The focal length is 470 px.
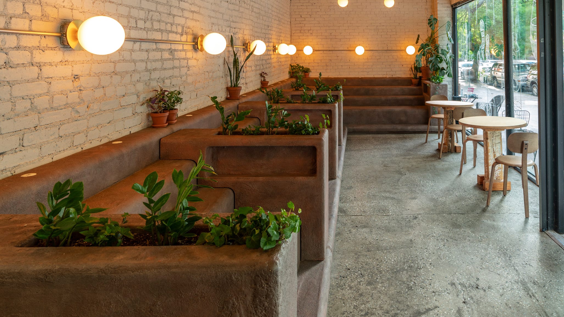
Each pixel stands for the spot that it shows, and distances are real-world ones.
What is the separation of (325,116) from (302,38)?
844 centimetres

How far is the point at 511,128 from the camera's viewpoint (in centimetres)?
545

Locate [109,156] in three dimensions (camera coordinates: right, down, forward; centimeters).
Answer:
(-108, -1, 290)

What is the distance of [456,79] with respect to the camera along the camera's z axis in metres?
10.2

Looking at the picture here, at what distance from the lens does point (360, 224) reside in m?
4.28

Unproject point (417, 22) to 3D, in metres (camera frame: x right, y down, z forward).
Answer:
(3.34, -3.36, 11.63)

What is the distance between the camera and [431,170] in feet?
20.7

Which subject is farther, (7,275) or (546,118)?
(546,118)

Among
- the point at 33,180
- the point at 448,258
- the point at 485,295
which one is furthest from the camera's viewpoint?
the point at 448,258

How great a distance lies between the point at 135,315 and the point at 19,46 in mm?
1841

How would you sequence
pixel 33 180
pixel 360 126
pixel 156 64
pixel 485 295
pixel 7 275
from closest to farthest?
pixel 7 275 < pixel 33 180 < pixel 485 295 < pixel 156 64 < pixel 360 126

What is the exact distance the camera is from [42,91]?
8.55ft

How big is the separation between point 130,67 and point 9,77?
136 cm

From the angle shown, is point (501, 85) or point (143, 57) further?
point (501, 85)

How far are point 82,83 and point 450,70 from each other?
875 cm

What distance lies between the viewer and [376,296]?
2.95 meters

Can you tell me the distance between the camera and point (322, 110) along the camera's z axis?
18.4 feet

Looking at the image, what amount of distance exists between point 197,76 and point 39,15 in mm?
2650

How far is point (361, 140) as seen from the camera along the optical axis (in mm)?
8789

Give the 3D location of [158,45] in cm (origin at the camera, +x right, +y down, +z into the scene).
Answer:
(-110, -101, 417)

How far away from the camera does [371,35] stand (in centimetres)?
1184

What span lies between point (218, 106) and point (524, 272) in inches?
100.0

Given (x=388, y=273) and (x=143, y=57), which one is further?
(x=143, y=57)
